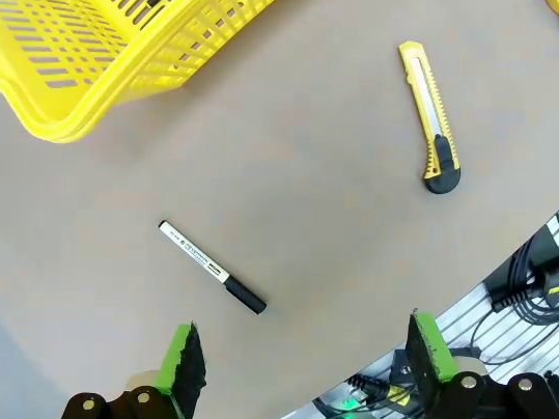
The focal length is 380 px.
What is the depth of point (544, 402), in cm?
7.5
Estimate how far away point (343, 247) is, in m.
0.366
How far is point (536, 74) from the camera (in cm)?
31.3
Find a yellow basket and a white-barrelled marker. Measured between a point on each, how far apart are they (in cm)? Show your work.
Yellow basket: pixel (68, 38), depth ≈ 22.9 cm
White-barrelled marker: pixel (242, 292), depth ≈ 37.2 cm
Difference across the image ≈ 24.5 cm
Depth difference = 37.2 − 22.9 = 14.3 cm
Distance = √(difference across the image² + depth difference²) = √(24.5² + 14.3²) = 28.4 cm
